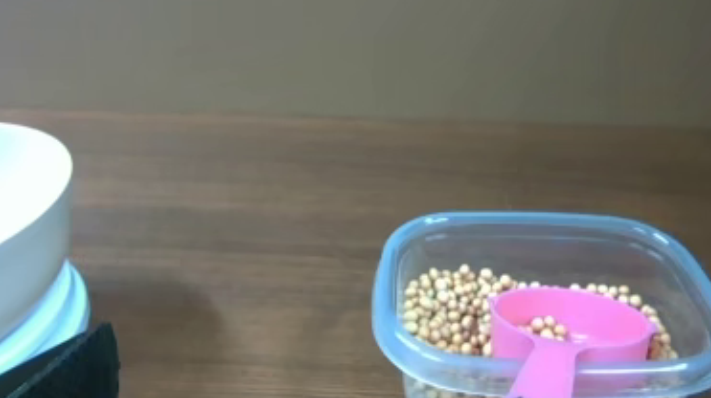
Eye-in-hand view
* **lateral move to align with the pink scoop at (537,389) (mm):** right 42
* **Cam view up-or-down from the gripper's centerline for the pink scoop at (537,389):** down
